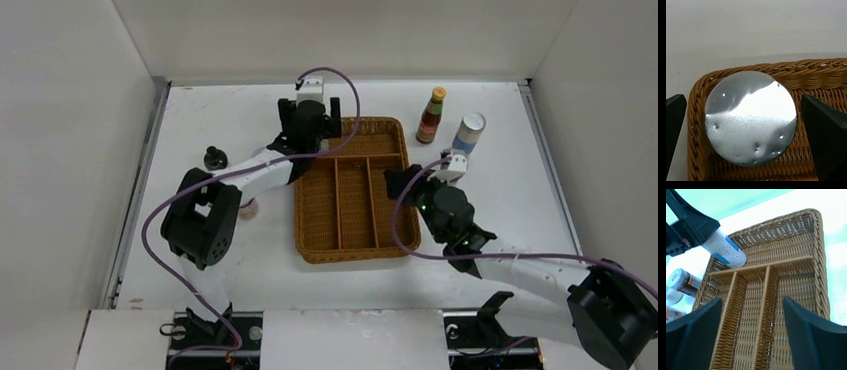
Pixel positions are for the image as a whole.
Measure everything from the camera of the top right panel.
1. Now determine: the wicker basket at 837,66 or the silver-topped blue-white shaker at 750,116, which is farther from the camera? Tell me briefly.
The wicker basket is deeper.
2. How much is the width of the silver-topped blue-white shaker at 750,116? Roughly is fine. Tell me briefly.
That'd be about 6 centimetres.
